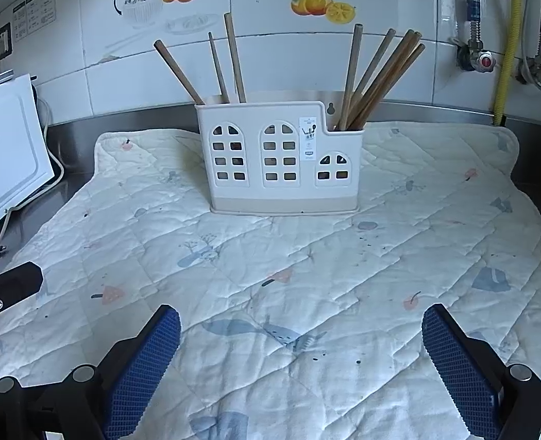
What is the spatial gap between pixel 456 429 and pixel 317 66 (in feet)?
1.635

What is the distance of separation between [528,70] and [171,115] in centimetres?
62.0

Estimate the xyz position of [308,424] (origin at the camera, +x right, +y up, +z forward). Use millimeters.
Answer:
(22, -134, 176)

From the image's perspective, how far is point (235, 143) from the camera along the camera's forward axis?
0.358 m

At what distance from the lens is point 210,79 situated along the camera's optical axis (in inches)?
19.83

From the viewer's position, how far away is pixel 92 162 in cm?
62.2

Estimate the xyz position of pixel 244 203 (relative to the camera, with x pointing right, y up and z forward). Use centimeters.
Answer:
(-3.3, 2.1, 39.8)

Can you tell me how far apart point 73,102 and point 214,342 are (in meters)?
0.623

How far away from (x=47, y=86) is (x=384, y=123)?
0.727 m

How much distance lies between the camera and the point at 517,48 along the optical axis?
1.112 ft

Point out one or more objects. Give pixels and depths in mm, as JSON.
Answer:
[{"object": "white utensil holder", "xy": [282, 159], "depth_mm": 360}]

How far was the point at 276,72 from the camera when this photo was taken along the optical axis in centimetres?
47.8

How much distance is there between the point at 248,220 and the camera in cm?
39.1

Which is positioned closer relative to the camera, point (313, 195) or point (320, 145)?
point (320, 145)

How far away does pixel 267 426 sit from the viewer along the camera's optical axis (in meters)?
0.177

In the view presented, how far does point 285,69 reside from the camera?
473 millimetres

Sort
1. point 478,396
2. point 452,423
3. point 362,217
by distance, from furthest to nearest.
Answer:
point 362,217 → point 452,423 → point 478,396

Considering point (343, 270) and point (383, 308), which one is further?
point (343, 270)
